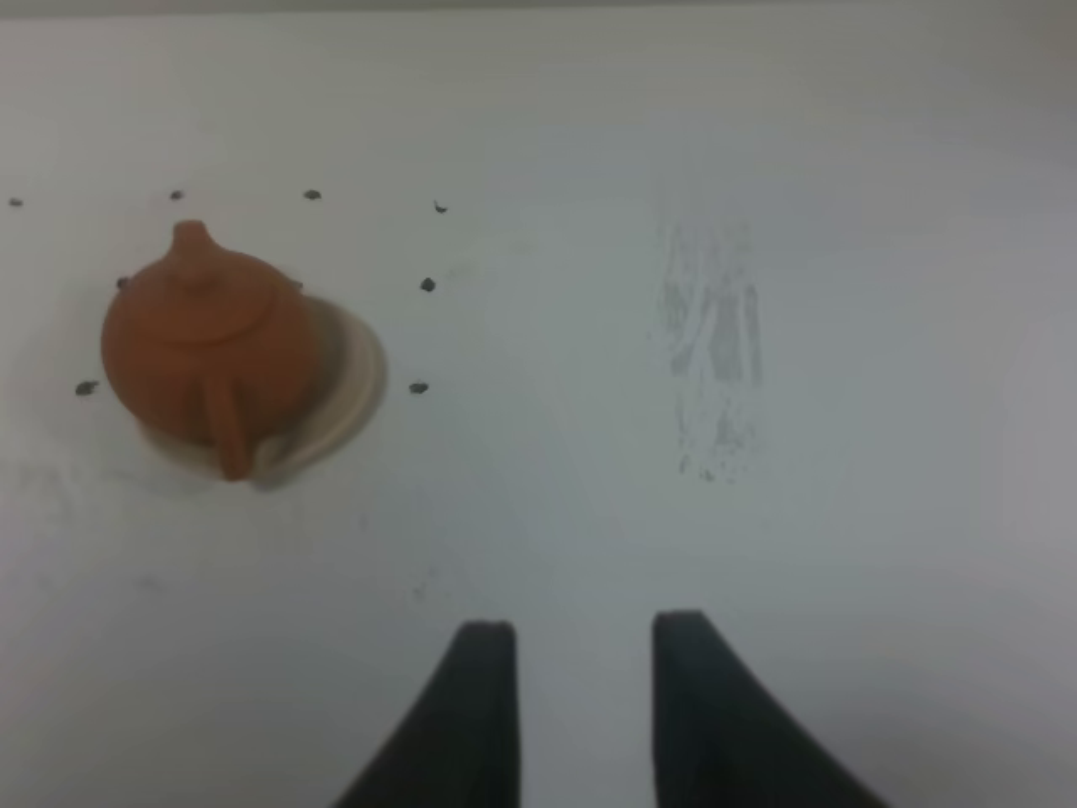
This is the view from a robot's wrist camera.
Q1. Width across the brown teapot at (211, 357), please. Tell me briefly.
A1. About 88 mm.

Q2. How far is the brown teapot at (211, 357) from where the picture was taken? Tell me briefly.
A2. 407 mm.

